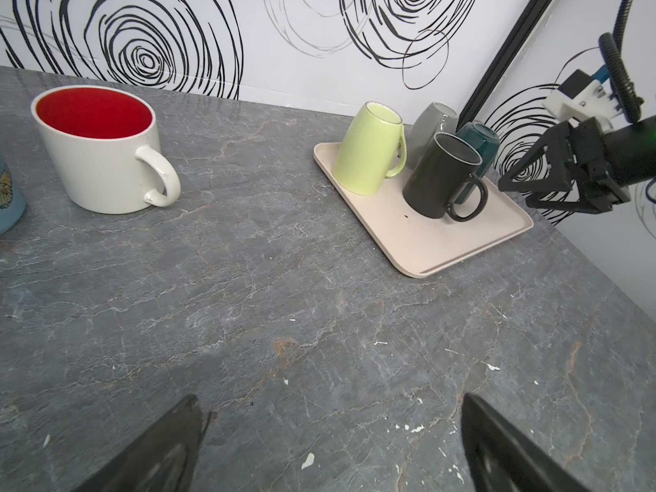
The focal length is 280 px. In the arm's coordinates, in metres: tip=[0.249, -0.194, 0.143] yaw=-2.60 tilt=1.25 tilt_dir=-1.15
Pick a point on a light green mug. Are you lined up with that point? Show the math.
Light green mug: pixel (375, 134)
Going straight down, the gripper lands at: (266, 467)
Error right in the image ~ 0.078 m
Error up in the image ~ 0.329 m
Image right, in the arm's axes = (cos(yaw), sin(yaw)) = (cos(-2.60), sin(-2.60)) = (-0.857, -0.516)
Image up, in the arm's axes = (-sin(yaw), cos(yaw)) = (0.516, -0.857)
Move = error right * image right + error up * image up = 0.078 * (-0.857, -0.516) + 0.329 * (0.516, -0.857) = (0.103, -0.322) m
New position = tip + move = (0.249, -0.194) + (0.103, -0.322) = (0.352, -0.516) m
Distance to move = sqrt(0.103**2 + (-0.322)**2) = 0.338 m
Lined up (within 0.02 m)? 0.338 >= 0.02, so no
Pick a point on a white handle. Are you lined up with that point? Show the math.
White handle: pixel (146, 153)
Going straight down, the gripper lands at: (266, 467)
Error right in the image ~ -0.148 m
Error up in the image ~ 0.196 m
Image right, in the arm's axes = (cos(yaw), sin(yaw)) = (cos(-2.60), sin(-2.60)) = (-0.857, -0.516)
Image up, in the arm's axes = (-sin(yaw), cos(yaw)) = (0.516, -0.857)
Move = error right * image right + error up * image up = -0.148 * (-0.857, -0.516) + 0.196 * (0.516, -0.857) = (0.228, -0.092) m
New position = tip + move = (0.249, -0.194) + (0.228, -0.092) = (0.477, -0.286) m
Distance to move = sqrt(0.228**2 + (-0.092)**2) = 0.246 m
Lined up (within 0.02 m)? 0.246 >= 0.02, so no
